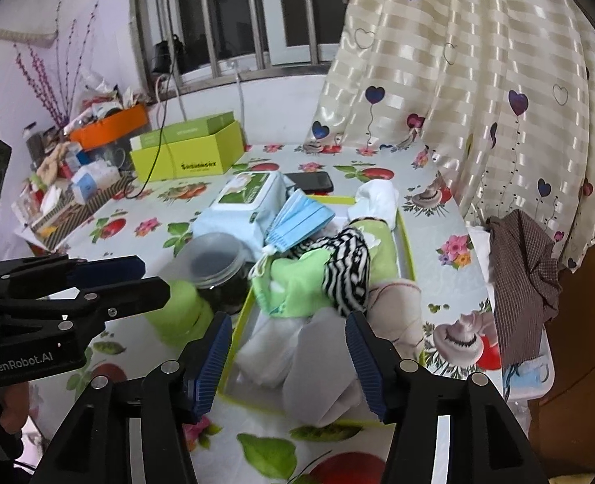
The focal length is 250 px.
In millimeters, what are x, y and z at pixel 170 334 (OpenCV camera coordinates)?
(-102, 74, 176)

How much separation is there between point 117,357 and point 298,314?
20.8 cm

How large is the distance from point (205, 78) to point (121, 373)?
0.74m

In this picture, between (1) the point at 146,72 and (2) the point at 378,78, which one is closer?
(2) the point at 378,78

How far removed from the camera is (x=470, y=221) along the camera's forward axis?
0.61 metres

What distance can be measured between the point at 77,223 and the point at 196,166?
0.35 m

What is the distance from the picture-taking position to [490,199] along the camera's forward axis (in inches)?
21.87

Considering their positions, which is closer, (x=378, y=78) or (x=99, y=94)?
(x=378, y=78)

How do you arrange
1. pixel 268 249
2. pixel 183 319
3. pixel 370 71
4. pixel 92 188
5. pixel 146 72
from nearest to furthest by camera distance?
pixel 183 319 → pixel 268 249 → pixel 370 71 → pixel 92 188 → pixel 146 72

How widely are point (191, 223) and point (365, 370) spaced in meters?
0.38

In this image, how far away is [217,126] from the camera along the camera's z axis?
1.693 feet

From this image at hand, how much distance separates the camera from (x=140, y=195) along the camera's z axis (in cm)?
51.7

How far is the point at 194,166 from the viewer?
53.7 cm

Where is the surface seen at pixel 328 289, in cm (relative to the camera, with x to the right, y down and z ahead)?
(2.7, 4.0, 21.3)

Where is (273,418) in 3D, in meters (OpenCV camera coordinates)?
(-0.017, 0.140, 0.165)

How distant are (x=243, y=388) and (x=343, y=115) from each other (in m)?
0.57

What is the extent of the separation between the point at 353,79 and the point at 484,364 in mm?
572

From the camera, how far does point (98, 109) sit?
514 mm

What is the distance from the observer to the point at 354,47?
43.4cm

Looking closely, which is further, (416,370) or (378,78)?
(378,78)

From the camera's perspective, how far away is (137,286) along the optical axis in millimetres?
115

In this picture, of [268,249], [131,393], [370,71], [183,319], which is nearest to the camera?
[131,393]

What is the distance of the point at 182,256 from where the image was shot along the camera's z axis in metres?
0.24
